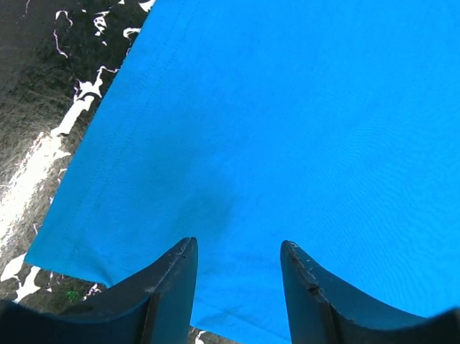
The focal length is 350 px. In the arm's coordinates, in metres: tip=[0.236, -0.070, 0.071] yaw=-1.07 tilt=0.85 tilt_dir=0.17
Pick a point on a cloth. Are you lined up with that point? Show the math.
Cloth: pixel (347, 123)
Spot straight below the gripper: (204, 230)
Gap right in the image ≈ 0.099 m
Gap up in the image ≈ 0.070 m
Image right, in the arm's axes = (cos(yaw), sin(yaw)) = (cos(-1.07), sin(-1.07)) = (0.480, -0.877)
Image up, in the arm's axes = (-sin(yaw), cos(yaw)) = (0.877, 0.480)
Move = gap right × image right + gap up × image up = 0.099 × (0.480, -0.877) + 0.070 × (0.877, 0.480) = (0.109, -0.053) m
New position = tip + move = (0.236, -0.070) + (0.109, -0.053) = (0.345, -0.123) m
Distance to move = √(0.109² + (-0.053)²) = 0.121 m
Lined up (within 0.02 m)? 0.121 ≥ 0.02, so no
